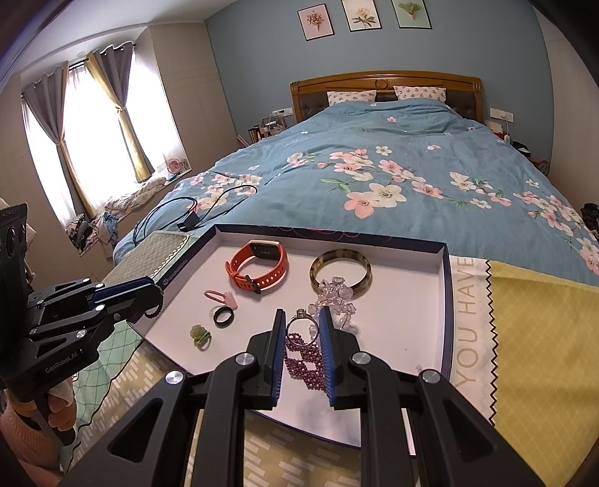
- Looking at the picture, what's the actual width of the orange smartwatch in centimetres?
- About 6.6 cm.
- What distance is the orange smartwatch from the camera at in centimetres?
- About 26.5 cm.
- How far is the orange smartwatch at pixel (x=262, y=249) away from the wooden headboard at pixel (x=309, y=100) in centimetres?
- About 219.5 cm.
